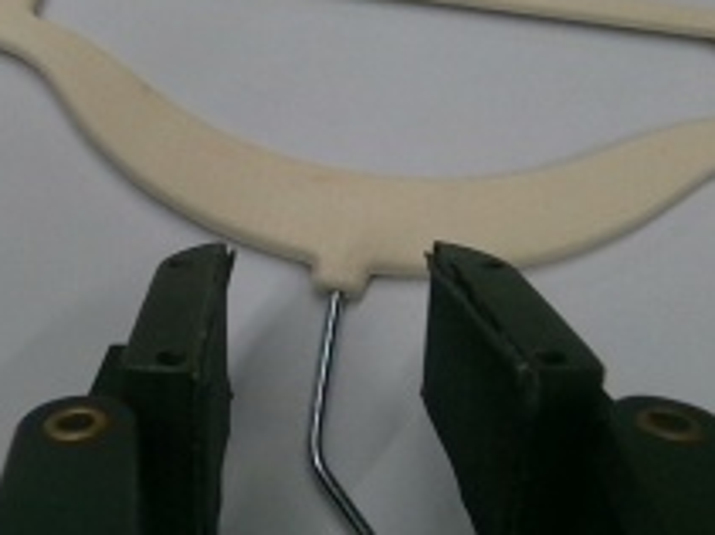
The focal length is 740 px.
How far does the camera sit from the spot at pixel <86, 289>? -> 121 millimetres
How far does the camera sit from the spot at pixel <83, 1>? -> 150 millimetres
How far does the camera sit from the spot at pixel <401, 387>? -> 120 millimetres
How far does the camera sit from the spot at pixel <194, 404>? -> 71 millimetres
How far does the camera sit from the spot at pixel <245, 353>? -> 119 millimetres
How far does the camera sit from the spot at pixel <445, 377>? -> 93 millimetres
